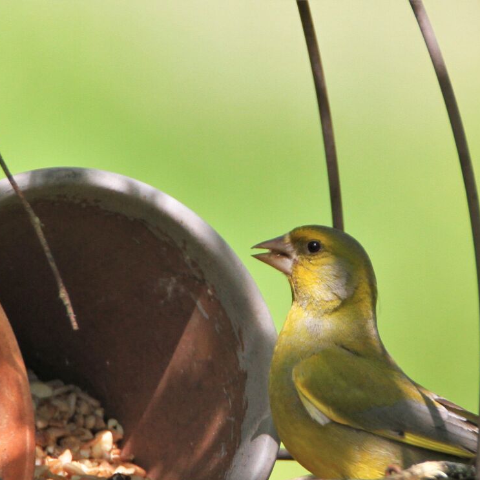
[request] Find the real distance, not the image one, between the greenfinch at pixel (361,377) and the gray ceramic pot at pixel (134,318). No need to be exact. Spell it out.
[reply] ninety-six millimetres
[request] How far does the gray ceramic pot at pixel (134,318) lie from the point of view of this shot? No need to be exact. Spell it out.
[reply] six hundred twelve millimetres
